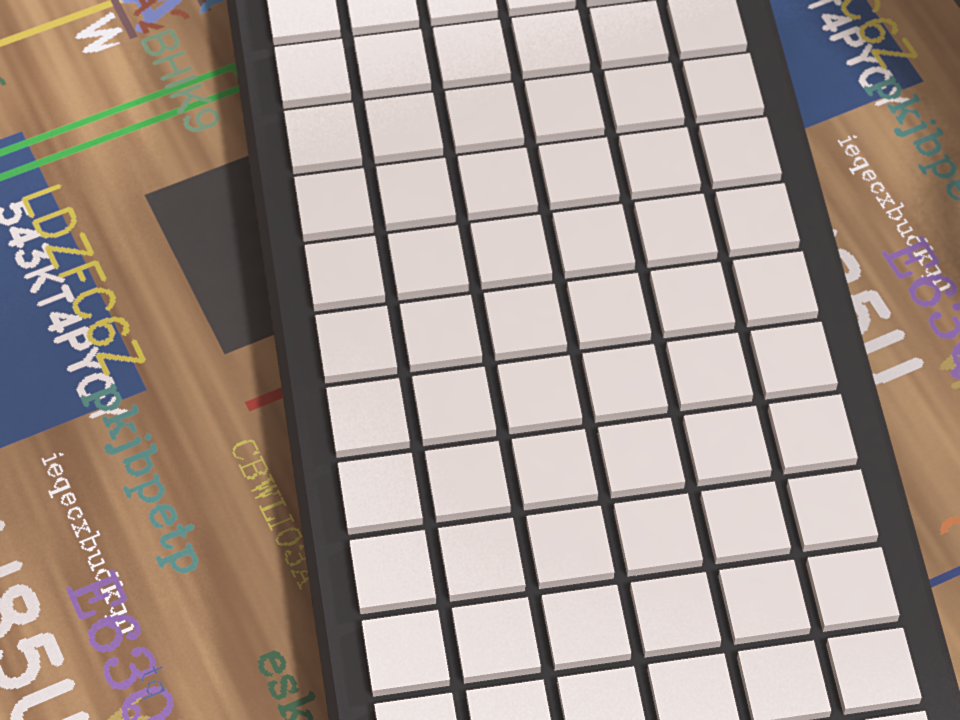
- Does the gap between the lens and the point at x=752, y=259 exceed 30cm? Yes or no?
- Yes.
- what depth is the point at x=32, y=378 at
- Approximately 60.8cm.
- I'd like the distance from the camera to the point at x=812, y=573.
- Approximately 56.4cm.
- Give the depth of the point at x=513, y=260 relative to the camera.
- Approximately 60.5cm.
- What distance is the point at x=870, y=664 from the camera at?
- Approximately 55.4cm.
- Please compute the straight-line distance between the point at x=283, y=531 and the point at x=513, y=260.
- Approximately 8.0cm.
- What is the direct line distance between the point at x=752, y=259 and the point at x=812, y=573?
- Approximately 8.0cm.
- How far away does the point at x=283, y=531 sit from the point where this was shot?
- Approximately 58.8cm.
